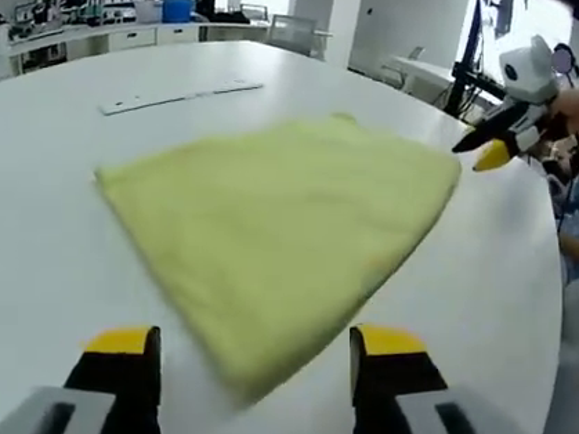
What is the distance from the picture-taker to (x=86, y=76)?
0.475 m

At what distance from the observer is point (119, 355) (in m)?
0.078

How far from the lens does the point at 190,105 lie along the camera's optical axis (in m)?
0.377

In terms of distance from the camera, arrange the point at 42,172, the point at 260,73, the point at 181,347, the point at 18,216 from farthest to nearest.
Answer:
the point at 260,73 > the point at 42,172 > the point at 18,216 > the point at 181,347

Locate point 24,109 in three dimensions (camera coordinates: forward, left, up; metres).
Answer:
(0.323, 0.454, 0.188)

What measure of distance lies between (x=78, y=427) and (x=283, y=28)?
10.509ft

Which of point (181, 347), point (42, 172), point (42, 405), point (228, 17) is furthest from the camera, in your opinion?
point (228, 17)

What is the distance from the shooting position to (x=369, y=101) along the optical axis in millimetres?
556

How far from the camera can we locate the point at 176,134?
302mm

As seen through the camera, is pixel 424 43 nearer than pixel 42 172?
No

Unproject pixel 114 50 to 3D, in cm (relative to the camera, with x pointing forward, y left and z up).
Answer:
(159.9, 125.0, 123.4)

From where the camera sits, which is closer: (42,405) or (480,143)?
(42,405)

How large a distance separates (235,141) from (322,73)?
0.514 meters

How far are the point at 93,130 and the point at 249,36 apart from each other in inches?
123.00

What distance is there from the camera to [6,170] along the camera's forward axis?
0.655 feet

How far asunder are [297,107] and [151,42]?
2.097 metres

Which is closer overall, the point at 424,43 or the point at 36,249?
the point at 36,249

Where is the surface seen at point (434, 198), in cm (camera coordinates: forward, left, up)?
(28.9, -15.8, 1.9)

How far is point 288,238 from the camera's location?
0.199 metres

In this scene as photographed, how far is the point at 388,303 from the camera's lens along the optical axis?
17.7 centimetres

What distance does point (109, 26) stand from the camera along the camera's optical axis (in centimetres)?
180.5

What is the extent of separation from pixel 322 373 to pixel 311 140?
25.7cm

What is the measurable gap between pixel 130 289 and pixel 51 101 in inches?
17.89
